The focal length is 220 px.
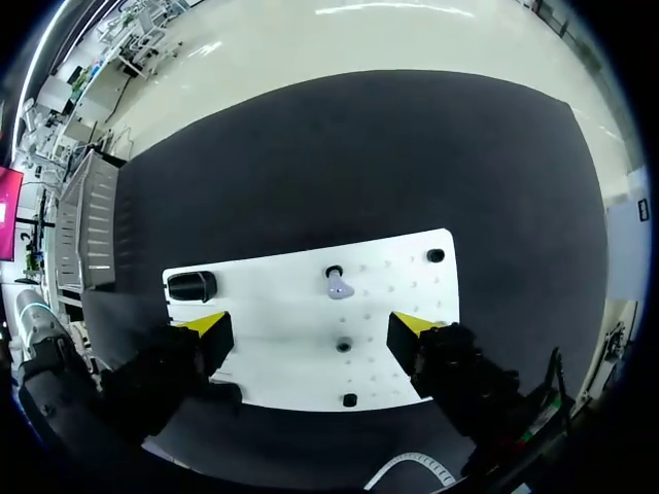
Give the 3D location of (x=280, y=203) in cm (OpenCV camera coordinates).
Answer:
(-3.2, -3.3, 18.9)

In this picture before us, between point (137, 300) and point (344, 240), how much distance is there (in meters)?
0.299

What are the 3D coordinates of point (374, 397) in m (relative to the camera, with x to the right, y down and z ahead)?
(0.051, 0.142, 0.154)

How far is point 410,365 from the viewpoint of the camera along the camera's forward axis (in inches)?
2.91

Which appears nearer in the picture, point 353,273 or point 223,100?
point 353,273

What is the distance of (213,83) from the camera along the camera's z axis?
9.03 inches

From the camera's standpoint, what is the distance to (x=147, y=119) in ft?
0.850

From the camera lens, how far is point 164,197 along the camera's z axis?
0.735 ft

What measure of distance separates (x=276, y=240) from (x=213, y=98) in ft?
0.732

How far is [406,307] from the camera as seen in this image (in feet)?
0.512

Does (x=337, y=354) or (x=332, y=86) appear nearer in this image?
(x=337, y=354)

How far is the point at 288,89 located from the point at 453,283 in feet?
0.836

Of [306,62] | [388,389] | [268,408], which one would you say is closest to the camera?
[388,389]

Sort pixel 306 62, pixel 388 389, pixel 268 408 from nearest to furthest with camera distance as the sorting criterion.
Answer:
pixel 388 389 → pixel 268 408 → pixel 306 62

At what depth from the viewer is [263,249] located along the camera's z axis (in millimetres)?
189

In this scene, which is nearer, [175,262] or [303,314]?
[303,314]

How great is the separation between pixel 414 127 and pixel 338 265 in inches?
5.79

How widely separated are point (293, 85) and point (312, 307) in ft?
0.759

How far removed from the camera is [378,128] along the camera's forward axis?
17.8 centimetres

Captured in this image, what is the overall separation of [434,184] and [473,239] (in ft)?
0.194

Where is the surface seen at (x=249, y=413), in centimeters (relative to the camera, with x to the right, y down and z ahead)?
(-7.7, 19.8, 18.2)

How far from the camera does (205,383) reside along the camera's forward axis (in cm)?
6.2

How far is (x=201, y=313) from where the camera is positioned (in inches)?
7.61
